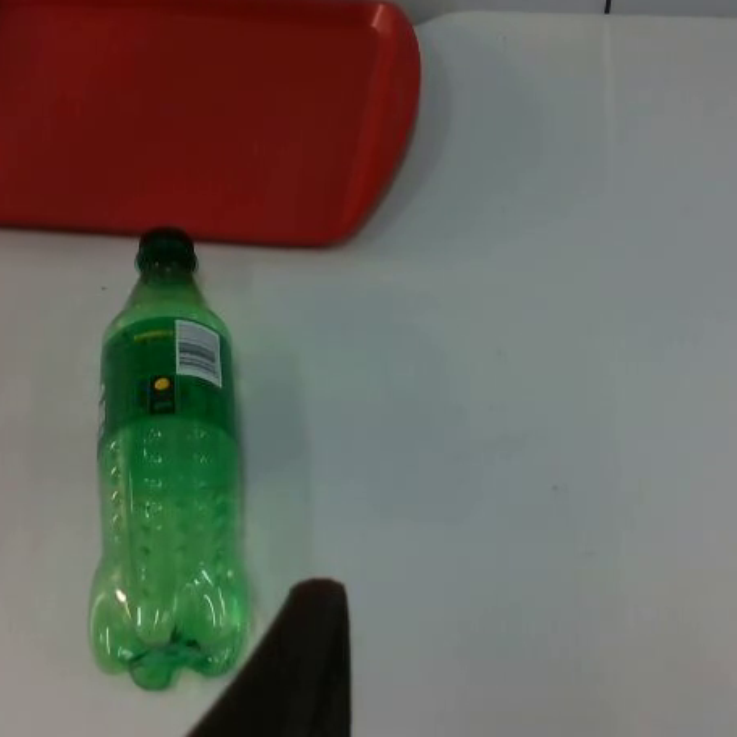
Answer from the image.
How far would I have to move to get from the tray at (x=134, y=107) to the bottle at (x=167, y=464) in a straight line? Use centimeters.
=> 34.2
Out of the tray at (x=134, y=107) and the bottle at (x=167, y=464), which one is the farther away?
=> tray
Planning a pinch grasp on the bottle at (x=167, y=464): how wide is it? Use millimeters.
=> 61
